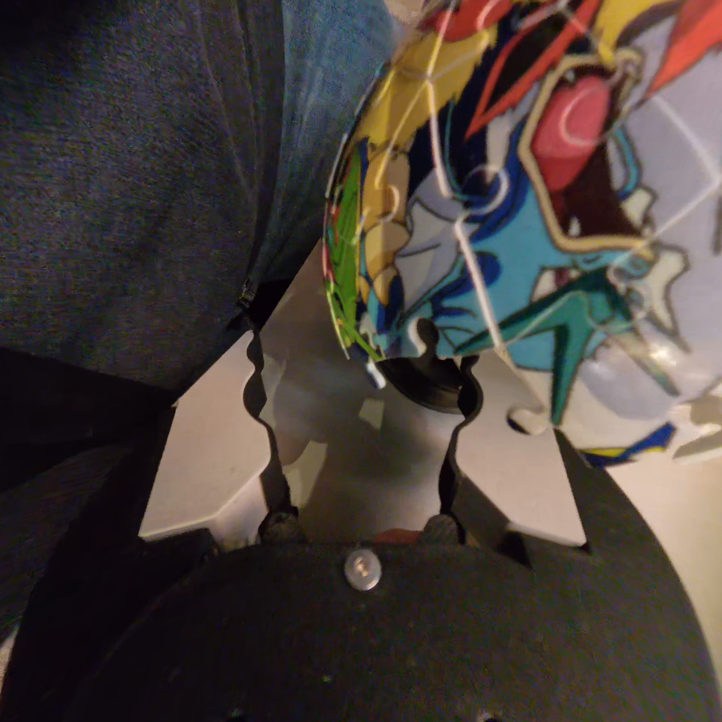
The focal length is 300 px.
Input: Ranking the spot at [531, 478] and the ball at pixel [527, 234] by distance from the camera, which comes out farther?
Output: the spot at [531, 478]
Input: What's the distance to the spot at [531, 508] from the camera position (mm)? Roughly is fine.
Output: roughly 63 millimeters
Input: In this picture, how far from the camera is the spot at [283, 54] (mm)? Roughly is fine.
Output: roughly 179 millimeters
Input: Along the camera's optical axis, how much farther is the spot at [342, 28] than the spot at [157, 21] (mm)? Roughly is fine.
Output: roughly 124 millimeters
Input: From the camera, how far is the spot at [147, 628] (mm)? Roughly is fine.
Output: roughly 43 millimeters
